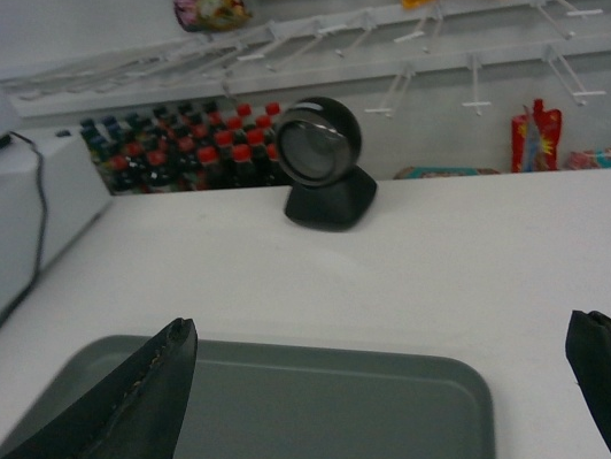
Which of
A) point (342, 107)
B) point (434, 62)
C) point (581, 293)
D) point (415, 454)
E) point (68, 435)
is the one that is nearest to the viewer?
point (68, 435)

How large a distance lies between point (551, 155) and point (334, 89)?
47.6 cm

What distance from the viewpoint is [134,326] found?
0.458 m

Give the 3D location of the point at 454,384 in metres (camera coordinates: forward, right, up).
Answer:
(0.315, 0.104, -0.109)

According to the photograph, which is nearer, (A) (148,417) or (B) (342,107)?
(A) (148,417)

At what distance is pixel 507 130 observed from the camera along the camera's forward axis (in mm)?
940

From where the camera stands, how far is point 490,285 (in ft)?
1.286

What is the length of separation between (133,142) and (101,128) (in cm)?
20.6

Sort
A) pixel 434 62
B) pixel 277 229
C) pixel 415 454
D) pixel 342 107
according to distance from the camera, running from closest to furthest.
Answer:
pixel 415 454
pixel 342 107
pixel 277 229
pixel 434 62

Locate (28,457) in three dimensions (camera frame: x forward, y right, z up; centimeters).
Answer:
(6.5, -3.7, -3.1)

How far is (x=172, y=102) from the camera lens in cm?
111.6

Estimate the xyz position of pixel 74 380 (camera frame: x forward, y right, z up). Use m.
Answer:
(0.404, -0.197, -0.128)

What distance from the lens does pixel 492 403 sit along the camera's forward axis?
0.284m

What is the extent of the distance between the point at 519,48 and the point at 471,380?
75.7cm

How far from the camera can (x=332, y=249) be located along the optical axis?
0.486 m

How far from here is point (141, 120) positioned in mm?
1053

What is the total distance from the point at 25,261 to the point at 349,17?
2.280 feet

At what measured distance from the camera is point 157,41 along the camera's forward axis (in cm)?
102.2

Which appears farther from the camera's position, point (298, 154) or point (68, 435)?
point (298, 154)

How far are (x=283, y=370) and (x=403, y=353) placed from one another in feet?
0.315

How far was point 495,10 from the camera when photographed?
819 millimetres

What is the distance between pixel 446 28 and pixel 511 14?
11.9 centimetres
